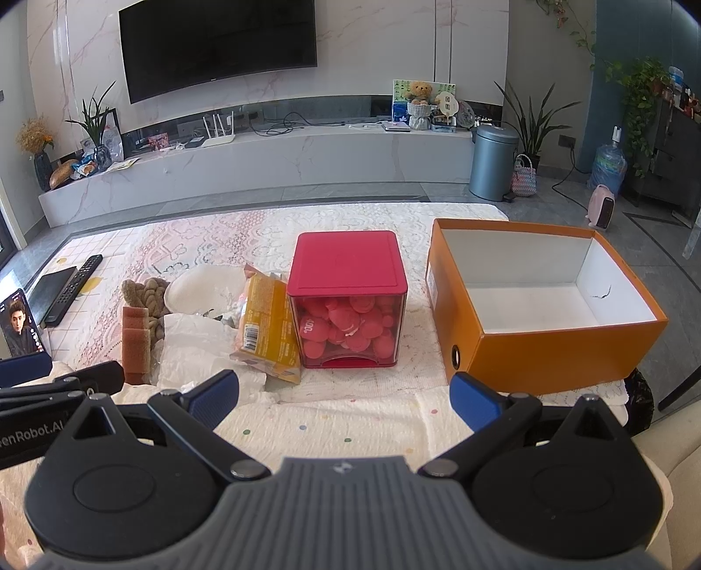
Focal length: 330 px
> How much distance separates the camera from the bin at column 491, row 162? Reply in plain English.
About 5.0 feet from the camera.
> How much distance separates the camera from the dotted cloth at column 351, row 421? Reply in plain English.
About 0.8 feet from the camera.
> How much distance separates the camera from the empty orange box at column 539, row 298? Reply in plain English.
About 1.5 feet from the camera.
